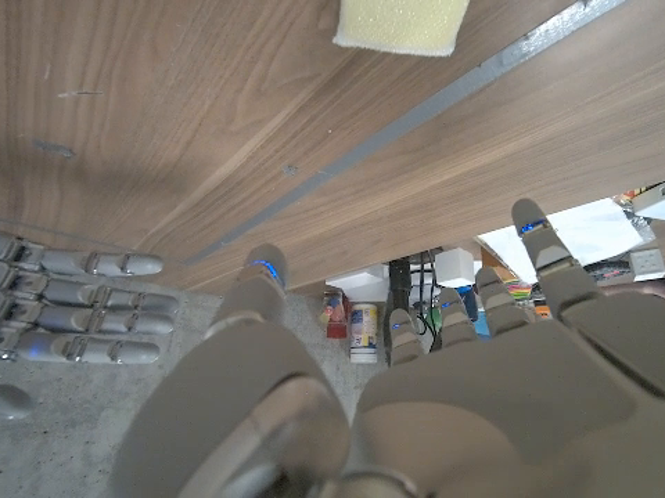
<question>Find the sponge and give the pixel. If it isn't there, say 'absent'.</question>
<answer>(402, 24)</answer>
